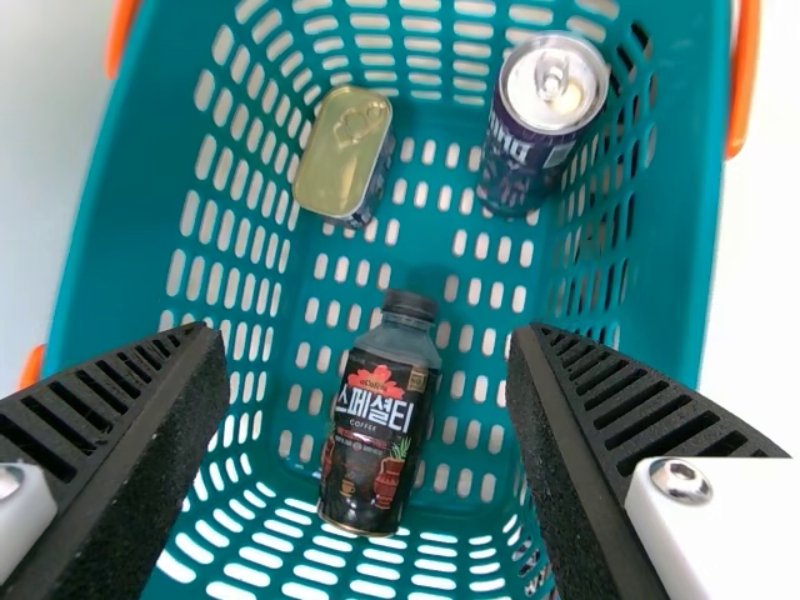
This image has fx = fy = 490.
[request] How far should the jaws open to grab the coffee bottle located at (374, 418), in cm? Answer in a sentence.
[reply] To grasp the coffee bottle located at (374, 418), the gripper must open about 6.5 cm.
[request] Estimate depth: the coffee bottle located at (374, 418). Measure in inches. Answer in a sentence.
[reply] The coffee bottle located at (374, 418) is at a depth of 12.6 in.
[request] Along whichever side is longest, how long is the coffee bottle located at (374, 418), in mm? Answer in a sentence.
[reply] At its longest, the coffee bottle located at (374, 418) measures roughly 161 mm.
